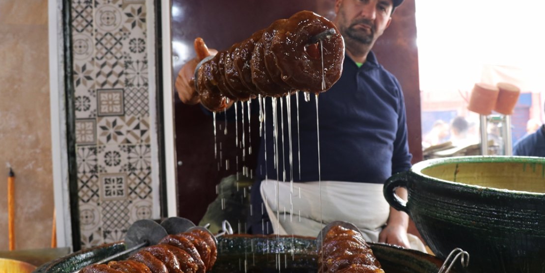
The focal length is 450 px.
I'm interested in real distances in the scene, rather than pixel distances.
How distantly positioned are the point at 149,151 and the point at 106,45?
0.63m

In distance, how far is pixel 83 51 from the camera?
2485 mm

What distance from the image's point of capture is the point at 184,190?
94.1 inches

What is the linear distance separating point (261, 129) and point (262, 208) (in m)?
0.39

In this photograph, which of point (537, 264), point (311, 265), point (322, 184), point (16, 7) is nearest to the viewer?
point (537, 264)

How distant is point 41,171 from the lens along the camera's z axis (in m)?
3.51

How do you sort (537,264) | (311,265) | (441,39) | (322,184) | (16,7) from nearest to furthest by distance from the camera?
(537,264) → (311,265) → (322,184) → (441,39) → (16,7)

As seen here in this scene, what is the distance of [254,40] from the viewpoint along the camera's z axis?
4.34 feet

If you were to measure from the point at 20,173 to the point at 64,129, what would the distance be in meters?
1.31

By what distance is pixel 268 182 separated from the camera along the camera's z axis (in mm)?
2262

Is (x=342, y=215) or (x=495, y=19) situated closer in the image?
(x=342, y=215)

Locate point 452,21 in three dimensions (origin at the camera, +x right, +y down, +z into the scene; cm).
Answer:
(106, -68, 270)

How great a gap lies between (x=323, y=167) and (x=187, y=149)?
718mm

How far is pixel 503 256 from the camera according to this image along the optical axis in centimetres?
89

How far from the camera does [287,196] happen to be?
2.21 metres

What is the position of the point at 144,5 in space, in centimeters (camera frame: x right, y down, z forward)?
(-71, -73, 253)

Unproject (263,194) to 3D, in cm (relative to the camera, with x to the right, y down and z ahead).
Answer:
(-4, 29, 228)

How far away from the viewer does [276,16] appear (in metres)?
2.30

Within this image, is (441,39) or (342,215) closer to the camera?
(342,215)

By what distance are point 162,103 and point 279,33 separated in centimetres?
150

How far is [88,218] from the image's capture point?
2586 mm

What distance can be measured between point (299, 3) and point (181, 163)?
101 cm

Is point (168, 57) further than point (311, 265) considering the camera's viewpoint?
Yes
